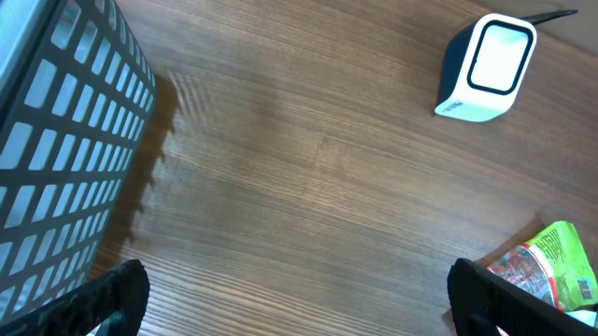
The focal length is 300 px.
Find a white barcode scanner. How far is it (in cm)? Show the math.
Position in the image: (491, 47)
Opposite edges: (461, 31), (523, 74)
Apparent span = √((523 - 461)² + (74 - 31)²) = 75 px
Physical span ≈ 9.8 cm
Distance = focal length × physical span / apparent span = 300 × 9.8 / 75 = 39.2 cm
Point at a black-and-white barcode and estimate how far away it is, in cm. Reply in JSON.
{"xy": [582, 281], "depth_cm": 44.6}
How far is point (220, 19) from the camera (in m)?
0.411
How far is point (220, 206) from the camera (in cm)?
39.8
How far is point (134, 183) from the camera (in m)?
0.384
